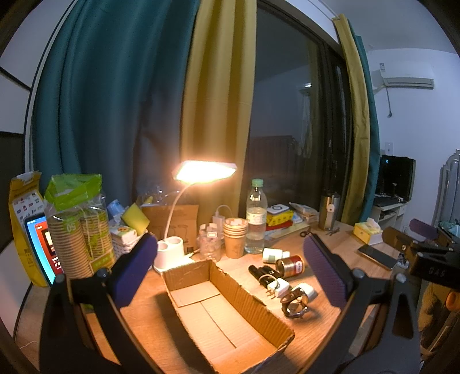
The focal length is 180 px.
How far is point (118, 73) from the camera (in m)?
0.387
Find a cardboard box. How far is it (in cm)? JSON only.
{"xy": [232, 327], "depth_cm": 24.9}
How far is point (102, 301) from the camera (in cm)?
4.7
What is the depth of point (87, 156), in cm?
41.3
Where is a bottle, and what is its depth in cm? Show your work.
Position in the image: (256, 203)
Opposite edges: (246, 215), (266, 216)
Size in pixels = √((266 − 246)² + (216 − 215)²) = 20 px
True size ≈ 5.9 cm
Depth = focal length × true size / size in pixels = 180 × 5.9 / 20 = 53.1 cm
